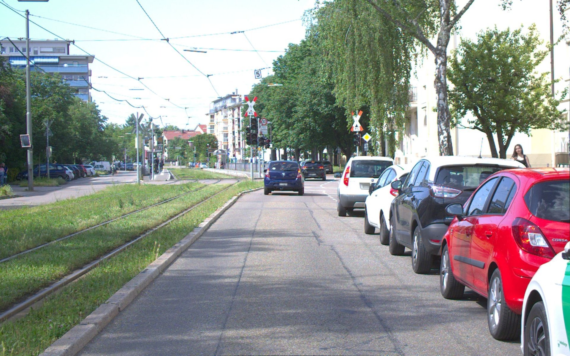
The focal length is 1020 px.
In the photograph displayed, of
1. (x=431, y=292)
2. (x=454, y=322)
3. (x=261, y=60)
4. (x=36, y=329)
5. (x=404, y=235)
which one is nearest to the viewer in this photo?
(x=36, y=329)

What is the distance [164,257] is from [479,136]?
3671 cm

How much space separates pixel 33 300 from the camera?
11.1 meters

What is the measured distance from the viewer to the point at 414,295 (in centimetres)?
1149

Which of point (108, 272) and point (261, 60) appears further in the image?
point (261, 60)

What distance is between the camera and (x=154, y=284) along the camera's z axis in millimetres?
11883

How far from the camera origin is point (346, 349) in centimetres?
820

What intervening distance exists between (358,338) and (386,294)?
2.92 meters

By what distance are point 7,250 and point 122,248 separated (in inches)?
77.6

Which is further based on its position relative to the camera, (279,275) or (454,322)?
(279,275)

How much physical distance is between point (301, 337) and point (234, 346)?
776 mm

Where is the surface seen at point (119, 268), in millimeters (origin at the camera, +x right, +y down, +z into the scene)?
(-2229, 1271, 13888)

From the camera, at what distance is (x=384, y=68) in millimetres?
38035

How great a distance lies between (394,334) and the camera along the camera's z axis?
9029mm

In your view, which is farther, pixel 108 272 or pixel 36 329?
pixel 108 272

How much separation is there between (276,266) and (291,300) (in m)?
3.32

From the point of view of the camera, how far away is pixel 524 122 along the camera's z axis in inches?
1679

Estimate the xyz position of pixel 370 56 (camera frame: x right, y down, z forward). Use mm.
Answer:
(3283, -4391, 38196)

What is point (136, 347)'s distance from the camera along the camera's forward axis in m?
8.18

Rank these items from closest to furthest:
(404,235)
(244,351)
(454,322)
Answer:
(244,351) < (454,322) < (404,235)

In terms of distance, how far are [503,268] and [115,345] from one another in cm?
326

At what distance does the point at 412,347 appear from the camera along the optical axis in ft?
27.3

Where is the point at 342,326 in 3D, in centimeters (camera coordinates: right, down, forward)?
(55, 140, 943)
